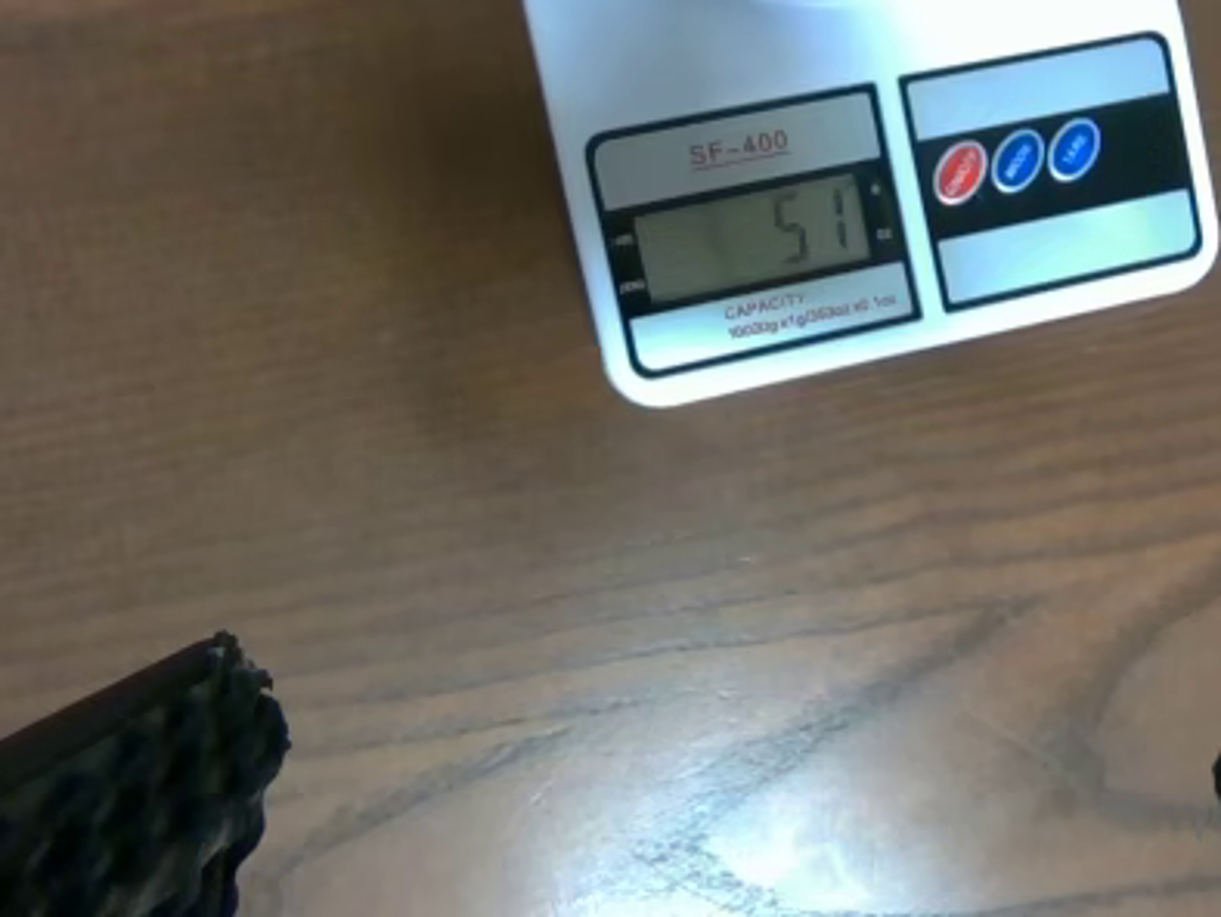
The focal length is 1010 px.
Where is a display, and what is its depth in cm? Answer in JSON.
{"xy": [773, 233], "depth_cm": 22.6}
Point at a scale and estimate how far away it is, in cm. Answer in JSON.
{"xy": [878, 131], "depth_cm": 22.9}
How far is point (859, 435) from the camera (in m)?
0.24
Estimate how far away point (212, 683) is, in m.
0.09
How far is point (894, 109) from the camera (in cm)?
23.0
